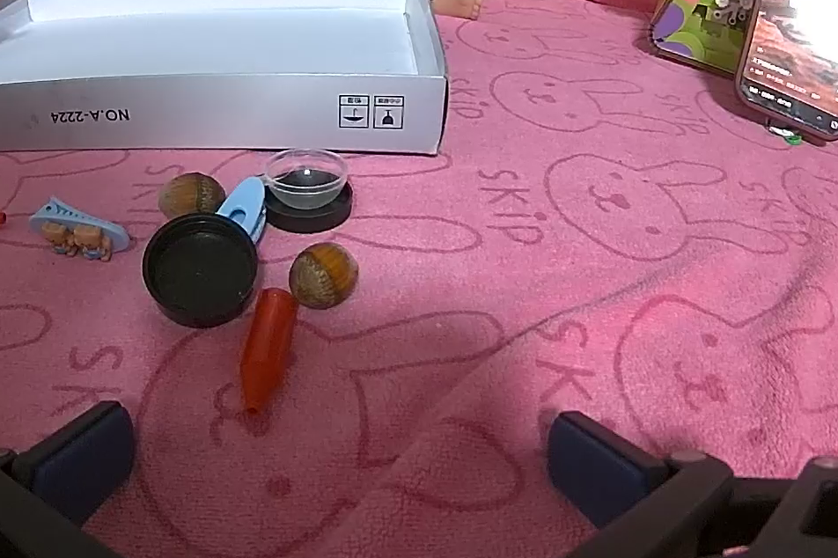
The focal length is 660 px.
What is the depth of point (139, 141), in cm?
27.2
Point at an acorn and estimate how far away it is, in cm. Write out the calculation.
Position in the image: (324, 275)
Endpoints: (292, 296), (352, 257)
Size in the image = √((352 − 292)² + (296 − 257)²) = 72 px
Actual size ≈ 2.1 cm
Distance = focal length × actual size ÷ size in the image = 660 × 2.1 ÷ 72 = 19.2 cm
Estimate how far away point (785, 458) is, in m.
0.149
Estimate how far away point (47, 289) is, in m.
0.201
